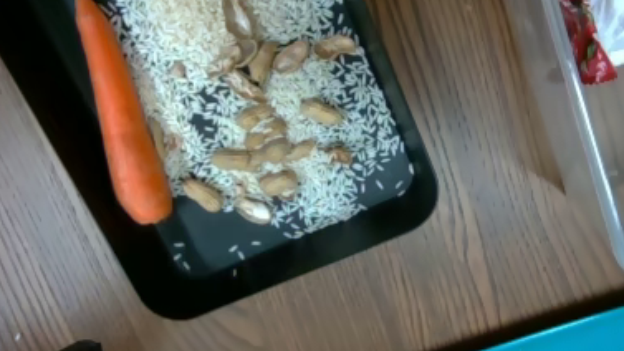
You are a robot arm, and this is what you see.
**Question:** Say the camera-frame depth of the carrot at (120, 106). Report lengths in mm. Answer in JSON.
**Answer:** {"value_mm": 316}

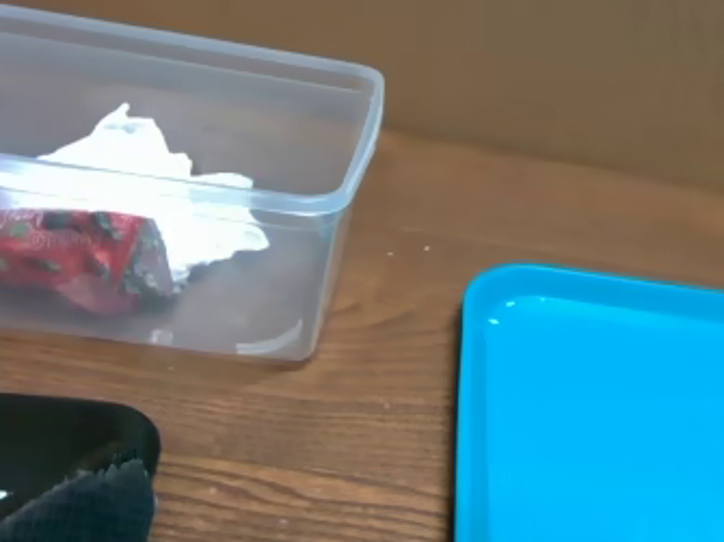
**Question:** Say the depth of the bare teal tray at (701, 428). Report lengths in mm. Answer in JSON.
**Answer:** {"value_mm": 338}

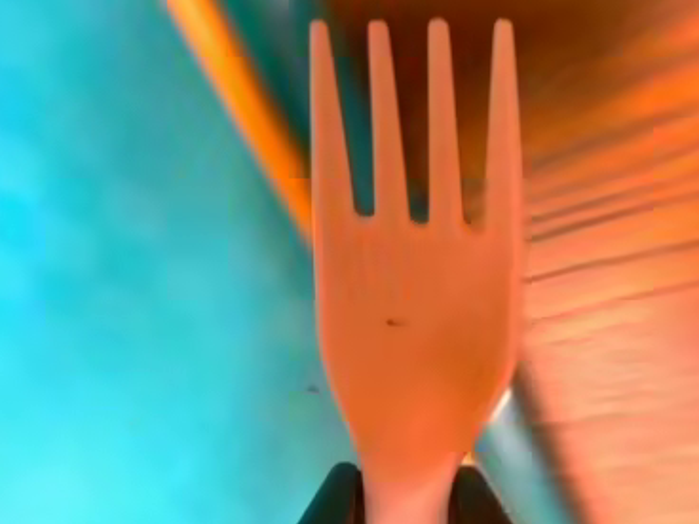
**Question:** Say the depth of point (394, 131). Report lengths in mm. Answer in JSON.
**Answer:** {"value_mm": 108}

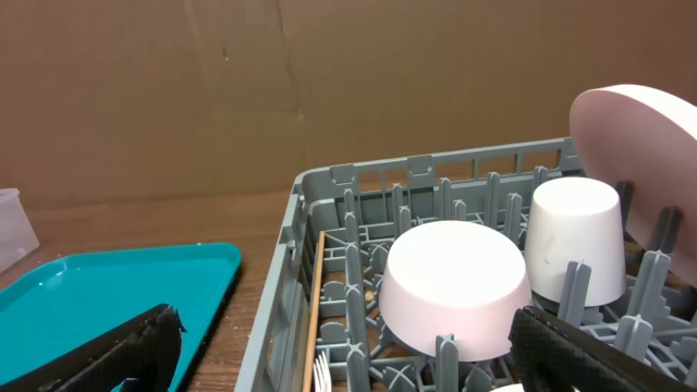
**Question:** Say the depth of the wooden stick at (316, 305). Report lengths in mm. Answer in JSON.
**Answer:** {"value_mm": 340}

